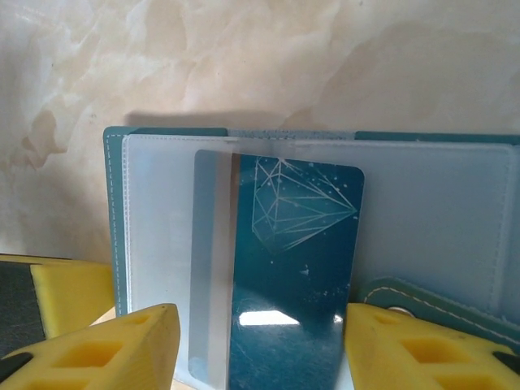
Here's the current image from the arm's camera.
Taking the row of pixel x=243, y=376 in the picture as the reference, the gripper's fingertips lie above it.
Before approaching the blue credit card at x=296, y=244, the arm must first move 1.0 centimeters right and 2.1 centimeters up.
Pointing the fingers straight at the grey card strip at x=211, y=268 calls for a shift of 1.7 centimeters left and 0.2 centimeters up.
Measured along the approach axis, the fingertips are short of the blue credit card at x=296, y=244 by 0.8 centimeters.
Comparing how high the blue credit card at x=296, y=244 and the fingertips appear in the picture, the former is higher.
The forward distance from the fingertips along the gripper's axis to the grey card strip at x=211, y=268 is 2.1 centimeters.
